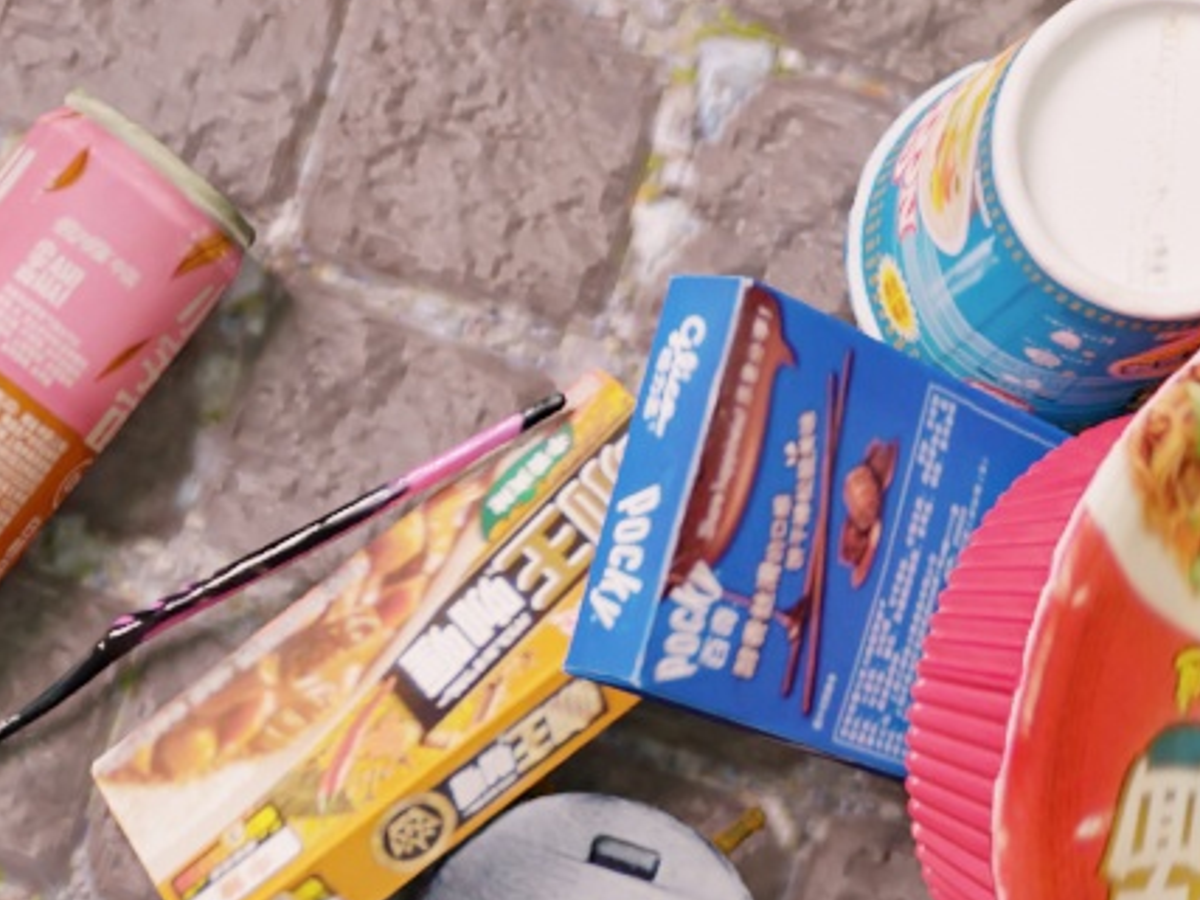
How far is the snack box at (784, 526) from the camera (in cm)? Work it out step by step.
Endpoints: (854, 326), (729, 723)
Physical size ≈ 9.0 cm
Apparent size = √((854 − 729)² + (723 − 326)²) = 416 px
Focal length ≈ 2580 px
Depth = focal length × physical size / apparent size = 2580 × 9.0 / 416 = 55.8 cm
